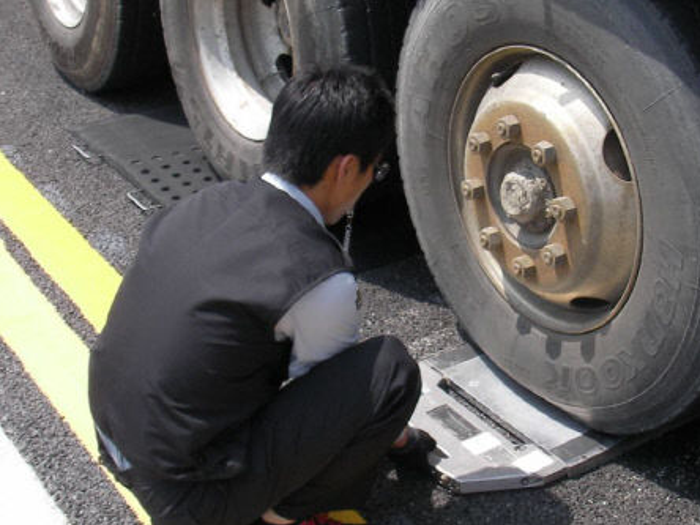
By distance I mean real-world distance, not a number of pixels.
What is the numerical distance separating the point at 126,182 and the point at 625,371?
2.30 m

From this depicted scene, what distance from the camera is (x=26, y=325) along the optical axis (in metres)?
3.36

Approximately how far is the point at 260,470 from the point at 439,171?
0.93 m

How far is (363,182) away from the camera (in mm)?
2366

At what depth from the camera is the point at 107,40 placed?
459cm

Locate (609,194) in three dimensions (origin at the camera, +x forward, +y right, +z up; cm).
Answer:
(240, 53, 14)

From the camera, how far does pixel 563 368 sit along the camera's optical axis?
266 centimetres

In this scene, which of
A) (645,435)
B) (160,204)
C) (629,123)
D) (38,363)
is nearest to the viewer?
(629,123)

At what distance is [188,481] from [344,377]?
0.35 metres

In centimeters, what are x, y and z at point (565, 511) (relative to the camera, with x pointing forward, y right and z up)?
(252, 46, -53)

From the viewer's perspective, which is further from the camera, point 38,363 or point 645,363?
point 38,363

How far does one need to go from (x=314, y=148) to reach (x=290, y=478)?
63 cm

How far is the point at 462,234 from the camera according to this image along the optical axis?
2862 mm

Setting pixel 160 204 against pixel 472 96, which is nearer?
pixel 472 96

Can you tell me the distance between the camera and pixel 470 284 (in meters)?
2.89

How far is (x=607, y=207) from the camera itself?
2.41m

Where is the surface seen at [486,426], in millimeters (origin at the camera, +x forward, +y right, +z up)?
(2802, 323, -388)

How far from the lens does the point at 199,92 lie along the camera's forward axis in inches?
154

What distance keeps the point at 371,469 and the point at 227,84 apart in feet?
5.88

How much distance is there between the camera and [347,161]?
230 cm

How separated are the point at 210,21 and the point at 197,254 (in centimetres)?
179

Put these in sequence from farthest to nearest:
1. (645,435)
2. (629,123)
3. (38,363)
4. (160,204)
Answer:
(160,204) > (38,363) > (645,435) > (629,123)

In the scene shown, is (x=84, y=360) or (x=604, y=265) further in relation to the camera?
(x=84, y=360)
